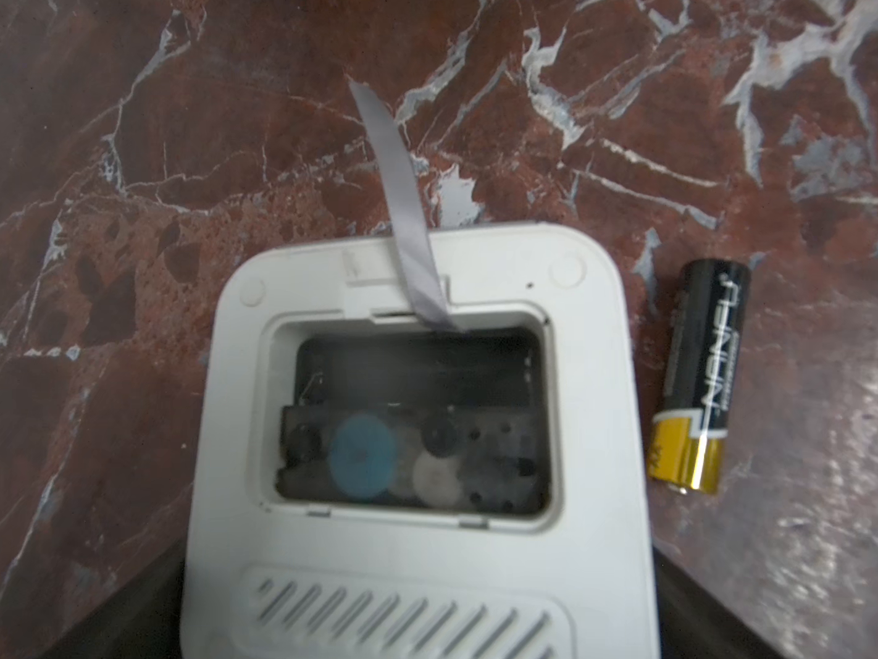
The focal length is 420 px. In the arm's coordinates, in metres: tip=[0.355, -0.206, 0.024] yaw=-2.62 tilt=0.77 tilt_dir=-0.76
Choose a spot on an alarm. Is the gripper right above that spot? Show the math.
Alarm: at (419, 570)
Going straight down, the gripper lands at: (406, 557)
Gap right in the image ≈ 0.009 m
Gap up in the image ≈ 0.004 m
Image right, in the arm's axes = (cos(yaw), sin(yaw)) = (cos(-2.62), sin(-2.62)) = (-0.867, -0.498)
Image up, in the arm's axes = (-sin(yaw), cos(yaw)) = (0.498, -0.867)
Move = gap right × image right + gap up × image up = 0.009 × (-0.867, -0.498) + 0.004 × (0.498, -0.867) = (-0.006, -0.008) m
Goal = tip + move = (0.355, -0.206) + (-0.006, -0.008) = (0.349, -0.214) m
Distance to move = √((-0.006)² + (-0.008)²) = 0.010 m
Lined up (within 0.02 m)? 0.010 < 0.02, so yes
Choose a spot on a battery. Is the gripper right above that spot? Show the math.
Battery: at (704, 370)
Going straight down, the gripper lands at: (406, 557)
Gap right in the image ≈ 0.067 m
Gap up in the image ≈ 0.038 m
Image right, in the arm's axes = (cos(yaw), sin(yaw)) = (cos(-2.62), sin(-2.62)) = (-0.867, -0.498)
Image up, in the arm's axes = (-sin(yaw), cos(yaw)) = (0.498, -0.867)
Move = gap right × image right + gap up × image up = 0.067 × (-0.867, -0.498) + 0.038 × (0.498, -0.867) = (-0.039, -0.066) m
Goal = tip + move = (0.355, -0.206) + (-0.039, -0.066) = (0.316, -0.272) m
Distance to move = √((-0.039)² + (-0.066)²) = 0.077 m
Lined up (within 0.02 m)? 0.077 ≥ 0.02, so no
